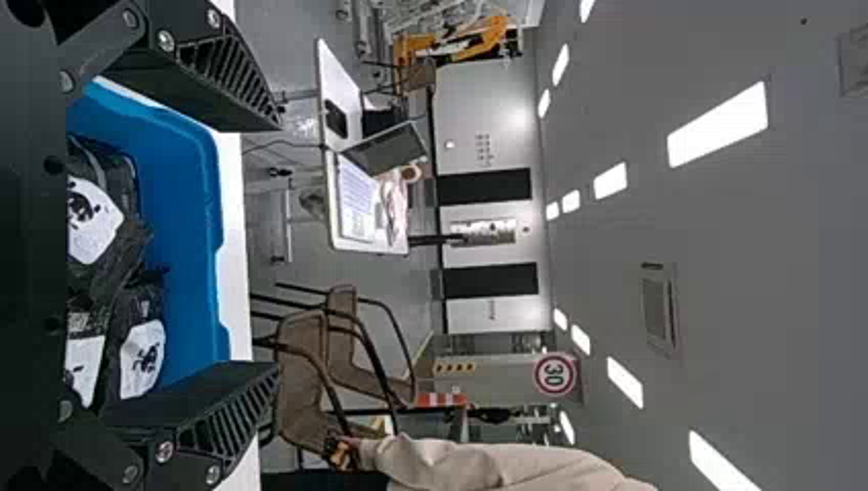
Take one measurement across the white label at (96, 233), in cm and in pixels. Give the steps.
Real size ≈ 6.0 cm
Edges: (96, 185), (96, 260)
Size in pixels = 260 - 185 = 75 px
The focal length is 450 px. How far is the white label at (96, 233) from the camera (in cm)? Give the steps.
Depth = focal length × real size / size in pixels = 450 × 6.0 / 75 = 36.0 cm
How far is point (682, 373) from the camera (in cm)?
374.2
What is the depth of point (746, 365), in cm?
283.9
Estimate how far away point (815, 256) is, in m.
2.179
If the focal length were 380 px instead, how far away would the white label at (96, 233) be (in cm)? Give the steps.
Depth = focal length × real size / size in pixels = 380 × 6.0 / 75 = 30.4 cm
